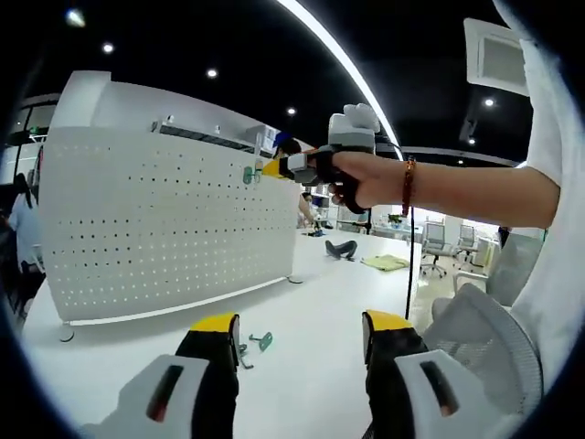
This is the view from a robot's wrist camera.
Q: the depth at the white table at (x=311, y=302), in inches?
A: 19.2
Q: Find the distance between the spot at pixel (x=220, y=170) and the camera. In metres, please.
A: 0.400
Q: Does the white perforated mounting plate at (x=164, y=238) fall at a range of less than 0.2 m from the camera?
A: No
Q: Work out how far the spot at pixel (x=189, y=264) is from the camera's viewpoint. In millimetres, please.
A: 369
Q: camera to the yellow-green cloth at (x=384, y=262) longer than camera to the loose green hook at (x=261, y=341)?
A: Yes
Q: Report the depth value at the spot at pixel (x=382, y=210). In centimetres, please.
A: 490.8
